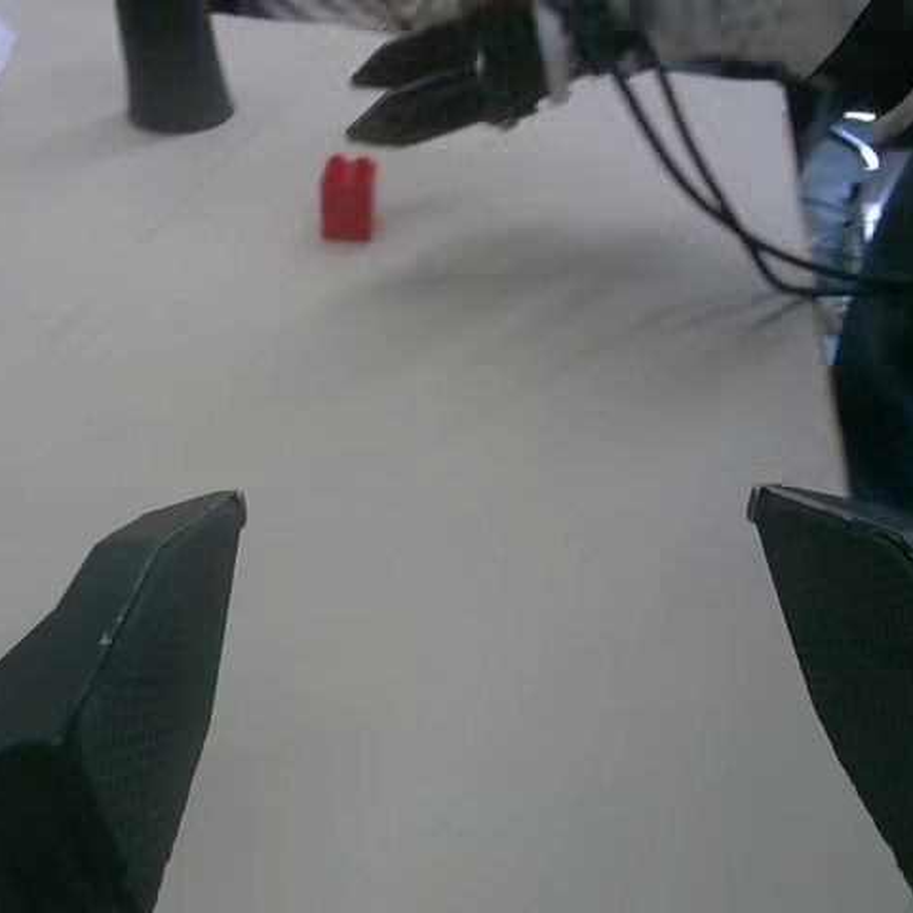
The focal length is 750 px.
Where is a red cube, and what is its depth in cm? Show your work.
Location: (347, 196)
Opposite edges: (345, 243), (348, 155)
Size in pixels = √((348 - 345)² + (243 - 155)²) = 88 px
Real size ≈ 4.8 cm
Distance from the camera = focal length × real size / size in pixels = 750 × 4.8 / 88 = 40.9 cm
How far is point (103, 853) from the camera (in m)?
0.061
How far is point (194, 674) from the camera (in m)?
0.080
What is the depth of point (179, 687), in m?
0.075
